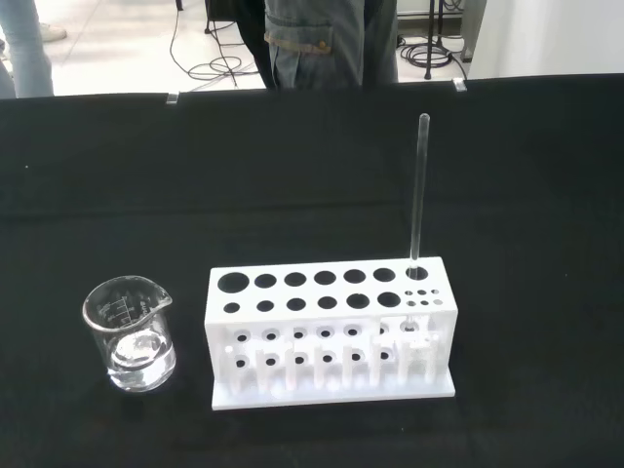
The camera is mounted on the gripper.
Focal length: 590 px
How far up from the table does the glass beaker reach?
roughly 9.0 cm
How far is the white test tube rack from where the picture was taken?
roughly 54.5 cm
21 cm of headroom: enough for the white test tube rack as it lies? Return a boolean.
true
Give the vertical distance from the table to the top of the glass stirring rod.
roughly 24.7 cm
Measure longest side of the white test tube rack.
roughly 22.7 cm
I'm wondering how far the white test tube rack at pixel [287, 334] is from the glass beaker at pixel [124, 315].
roughly 16.3 cm
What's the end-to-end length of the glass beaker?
roughly 11.1 cm
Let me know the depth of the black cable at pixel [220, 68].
roughly 277.1 cm
